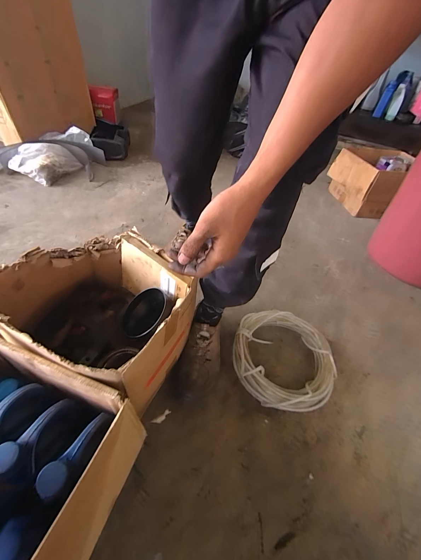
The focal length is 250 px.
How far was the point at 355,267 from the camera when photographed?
1.145 m

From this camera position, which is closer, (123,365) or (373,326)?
(123,365)

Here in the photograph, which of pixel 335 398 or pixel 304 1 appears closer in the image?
pixel 304 1

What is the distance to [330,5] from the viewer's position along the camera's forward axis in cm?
26.3

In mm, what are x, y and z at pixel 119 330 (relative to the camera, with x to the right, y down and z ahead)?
(-247, 136, 681)

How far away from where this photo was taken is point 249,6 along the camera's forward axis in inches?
12.76

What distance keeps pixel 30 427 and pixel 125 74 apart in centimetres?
267.3

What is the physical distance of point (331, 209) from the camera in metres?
1.521

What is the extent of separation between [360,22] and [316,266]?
37.34 inches

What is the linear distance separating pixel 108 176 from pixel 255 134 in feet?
4.385

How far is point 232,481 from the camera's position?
0.553 metres

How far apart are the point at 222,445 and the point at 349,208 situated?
1387 mm

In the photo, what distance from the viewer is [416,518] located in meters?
0.560

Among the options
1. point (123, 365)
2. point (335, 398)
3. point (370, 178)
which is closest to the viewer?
point (123, 365)

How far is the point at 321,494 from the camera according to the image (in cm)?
55.9

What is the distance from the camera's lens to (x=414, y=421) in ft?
2.306

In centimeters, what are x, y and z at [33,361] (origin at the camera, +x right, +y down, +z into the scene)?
(-30.6, 14.0, 43.5)

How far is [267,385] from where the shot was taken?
0.647 metres

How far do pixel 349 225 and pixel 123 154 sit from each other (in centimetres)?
143.9

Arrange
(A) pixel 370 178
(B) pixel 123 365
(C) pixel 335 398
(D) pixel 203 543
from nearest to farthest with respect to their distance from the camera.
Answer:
(B) pixel 123 365
(D) pixel 203 543
(C) pixel 335 398
(A) pixel 370 178

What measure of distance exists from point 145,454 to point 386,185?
168.8 cm

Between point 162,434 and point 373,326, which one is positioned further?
point 373,326

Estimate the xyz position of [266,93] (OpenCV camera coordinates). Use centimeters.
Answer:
(7.9, -26.3, 35.5)
